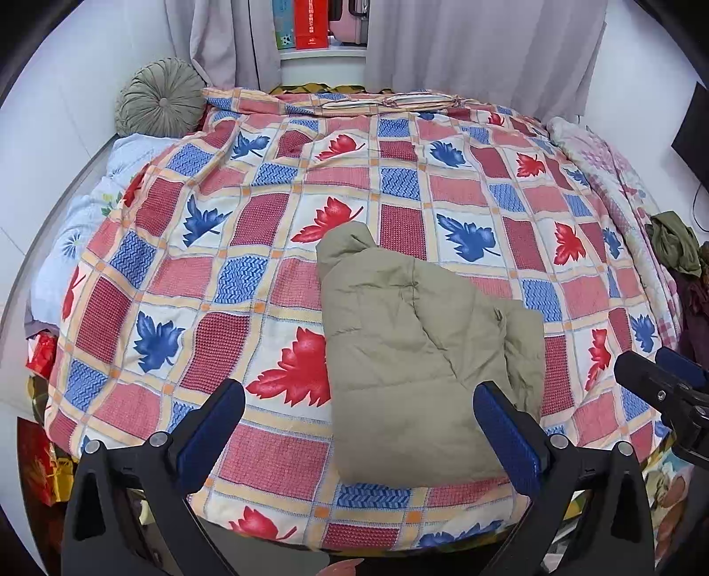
Which one's further back, the spot at pixel column 182, row 260 or the spot at pixel column 460, row 336?
Answer: In this photo, of the spot at pixel column 182, row 260 and the spot at pixel column 460, row 336, the more distant one is the spot at pixel column 182, row 260.
Taking 16 centimetres as the threshold, is the spot at pixel column 493, row 389 beyond it from the camera? Write 1 for yes and 0 for no.
Answer: 0
Identify the one closer to the camera: the spot at pixel column 355, row 406 or the spot at pixel column 446, row 262.
Answer: In this photo, of the spot at pixel column 355, row 406 and the spot at pixel column 446, row 262, the one closer to the camera is the spot at pixel column 355, row 406.
How far back from the lens is the spot at pixel column 459, row 207?
Answer: The estimated depth of the spot at pixel column 459, row 207 from the camera is 58.3 centimetres.
